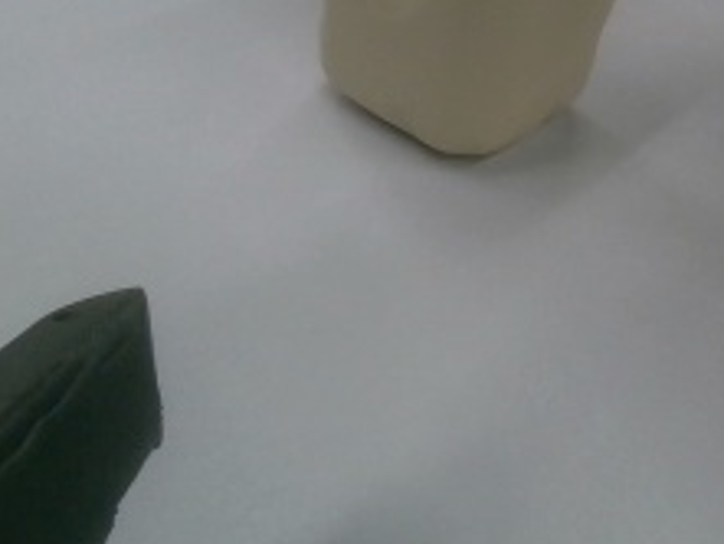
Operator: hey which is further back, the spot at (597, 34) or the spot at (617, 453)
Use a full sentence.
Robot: Comparing how far the spot at (597, 34) and the spot at (617, 453) are from the camera, the farther is the spot at (597, 34).
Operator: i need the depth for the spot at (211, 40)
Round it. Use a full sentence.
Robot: In camera coordinates, the spot at (211, 40) has a depth of 29 centimetres.
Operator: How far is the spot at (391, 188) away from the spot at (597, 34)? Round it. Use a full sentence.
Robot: The vector from the spot at (391, 188) to the spot at (597, 34) has a length of 9 centimetres.
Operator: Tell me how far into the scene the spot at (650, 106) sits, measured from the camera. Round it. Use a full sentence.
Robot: From the lens, the spot at (650, 106) is about 28 centimetres away.
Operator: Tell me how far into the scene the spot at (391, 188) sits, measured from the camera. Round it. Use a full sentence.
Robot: From the lens, the spot at (391, 188) is about 23 centimetres away.
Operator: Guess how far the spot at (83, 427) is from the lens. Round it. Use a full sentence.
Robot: The distance between the lens and the spot at (83, 427) is 7 centimetres.
